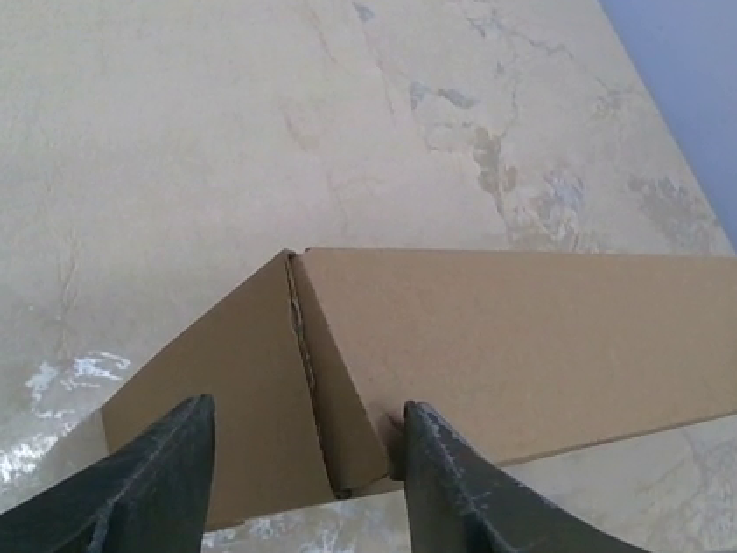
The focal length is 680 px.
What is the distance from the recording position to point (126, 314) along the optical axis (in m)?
0.321

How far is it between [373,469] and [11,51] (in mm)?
305

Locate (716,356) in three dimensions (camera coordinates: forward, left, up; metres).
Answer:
(0.244, -0.123, -0.028)

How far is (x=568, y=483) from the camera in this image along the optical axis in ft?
1.456

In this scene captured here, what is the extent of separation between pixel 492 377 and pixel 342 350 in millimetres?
45

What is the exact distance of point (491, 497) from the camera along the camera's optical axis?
0.296ft

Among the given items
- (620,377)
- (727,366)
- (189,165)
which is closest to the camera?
(620,377)

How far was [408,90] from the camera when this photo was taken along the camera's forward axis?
496 millimetres

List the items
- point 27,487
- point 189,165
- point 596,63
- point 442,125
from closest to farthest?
point 27,487
point 189,165
point 442,125
point 596,63

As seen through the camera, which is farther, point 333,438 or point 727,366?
point 727,366

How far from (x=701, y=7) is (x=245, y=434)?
0.701 meters

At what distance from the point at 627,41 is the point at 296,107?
483 mm

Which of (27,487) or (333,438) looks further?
(27,487)

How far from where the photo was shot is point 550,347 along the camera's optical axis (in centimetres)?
19.6

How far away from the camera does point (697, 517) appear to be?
1.656ft

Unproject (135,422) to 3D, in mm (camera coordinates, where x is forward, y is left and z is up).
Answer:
(260, 91, -57)

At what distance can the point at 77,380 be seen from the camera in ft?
0.977

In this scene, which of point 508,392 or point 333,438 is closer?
point 333,438

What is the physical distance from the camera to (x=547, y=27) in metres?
0.639

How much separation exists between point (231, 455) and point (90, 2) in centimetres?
29.6

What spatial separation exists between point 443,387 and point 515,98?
44.9 cm

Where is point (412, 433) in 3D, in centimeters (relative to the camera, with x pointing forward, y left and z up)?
(12.7, -0.8, -2.9)

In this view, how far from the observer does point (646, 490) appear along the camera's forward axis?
48.4 cm
